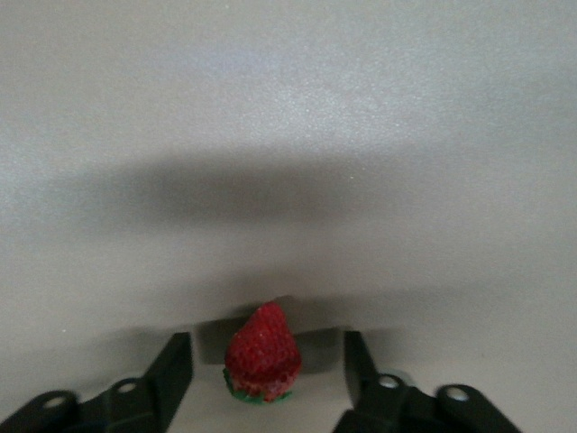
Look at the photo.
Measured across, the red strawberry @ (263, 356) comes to 2.9 cm.
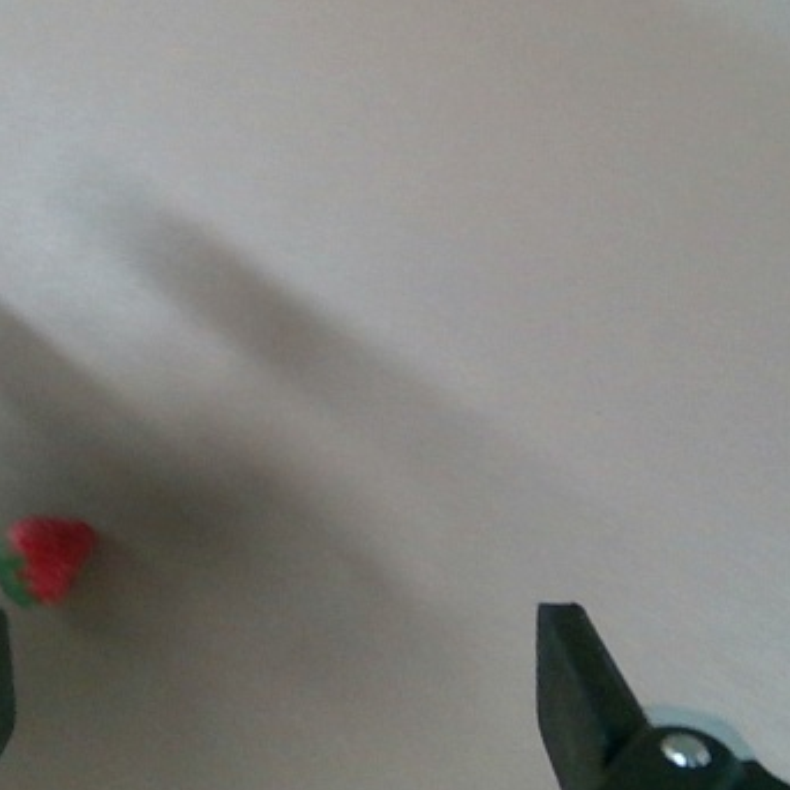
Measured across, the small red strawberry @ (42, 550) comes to 2.8 cm.
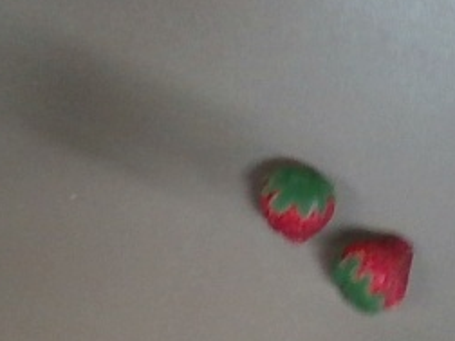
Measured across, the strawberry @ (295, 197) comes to 3.1 cm.
